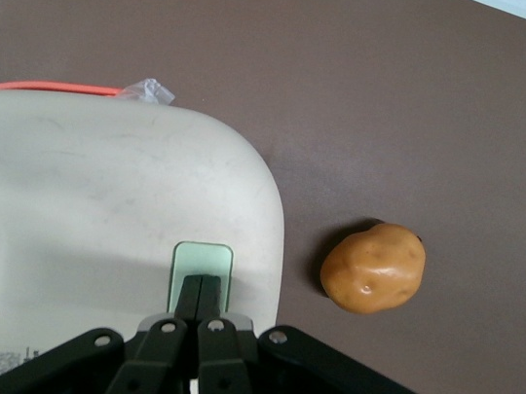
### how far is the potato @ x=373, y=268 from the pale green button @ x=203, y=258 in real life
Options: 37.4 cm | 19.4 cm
19.4 cm

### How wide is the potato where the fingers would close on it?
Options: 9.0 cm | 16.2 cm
9.0 cm

